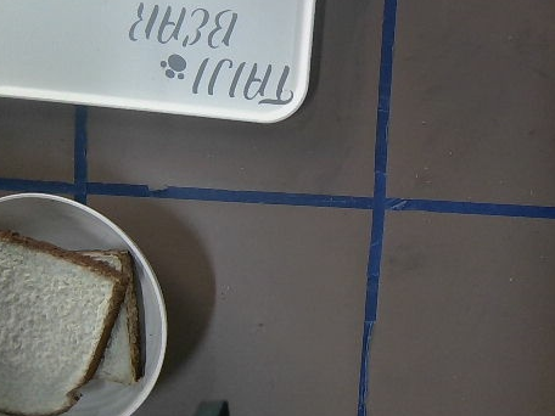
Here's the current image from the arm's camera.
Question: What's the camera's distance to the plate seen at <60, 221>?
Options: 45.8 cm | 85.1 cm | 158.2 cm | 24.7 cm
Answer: 45.8 cm

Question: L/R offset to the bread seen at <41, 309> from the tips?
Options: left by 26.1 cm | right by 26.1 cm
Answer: left by 26.1 cm

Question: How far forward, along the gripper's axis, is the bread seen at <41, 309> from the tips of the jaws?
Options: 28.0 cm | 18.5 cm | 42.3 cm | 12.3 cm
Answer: 28.0 cm

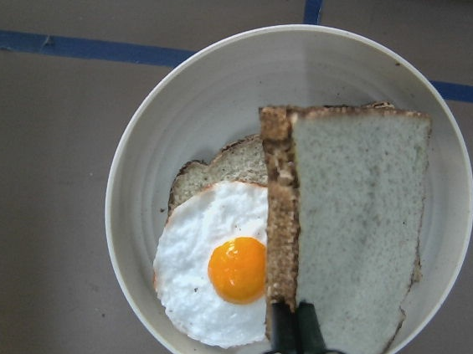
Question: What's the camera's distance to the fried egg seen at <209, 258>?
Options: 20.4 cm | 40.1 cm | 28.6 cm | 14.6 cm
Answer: 20.4 cm

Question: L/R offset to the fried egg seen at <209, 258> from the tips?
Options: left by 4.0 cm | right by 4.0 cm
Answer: left by 4.0 cm

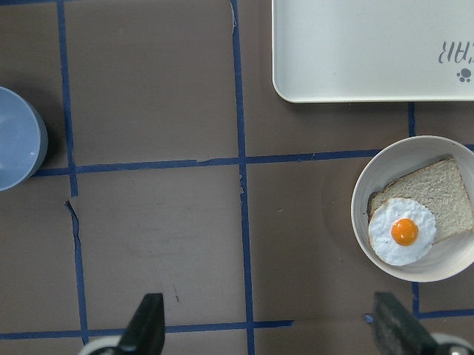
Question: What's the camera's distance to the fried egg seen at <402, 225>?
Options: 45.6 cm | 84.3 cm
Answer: 45.6 cm

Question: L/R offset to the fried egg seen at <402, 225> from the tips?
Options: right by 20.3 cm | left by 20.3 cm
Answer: right by 20.3 cm

